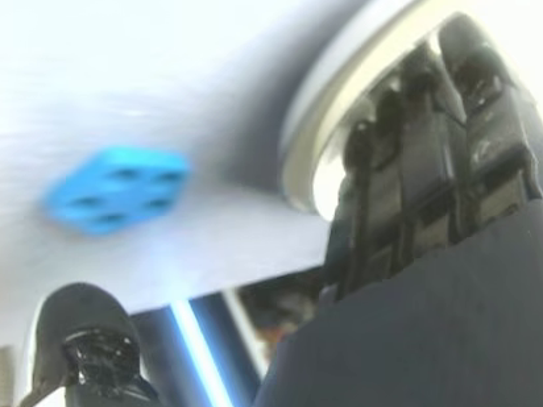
Please tell me the depth of the spot at pixel x=99, y=191 as seen from the camera. [cm]
Answer:
18.6 centimeters
Which is more close to camera, the spot at pixel x=229, y=356 or the spot at pixel x=285, y=268?
Answer:
the spot at pixel x=285, y=268
Estimate the distance between the camera and the spot at pixel x=223, y=33. [cm]
Answer:
15.1 centimeters
Please determine how far apart the spot at pixel x=262, y=79 and the spot at pixel x=203, y=210 are. [cm]
Answer:
9.6 centimeters
Which is closer to where the photo was taken from, the spot at pixel x=203, y=210 or the spot at pixel x=262, y=79?
Answer:
the spot at pixel x=262, y=79
Distance of the spot at pixel x=142, y=265 from the lens in cm?
Answer:
28.0 centimeters
How long would a straight line from the spot at pixel x=223, y=33 to the spot at pixel x=99, y=191 be in cm?
Answer:
8.1 centimeters
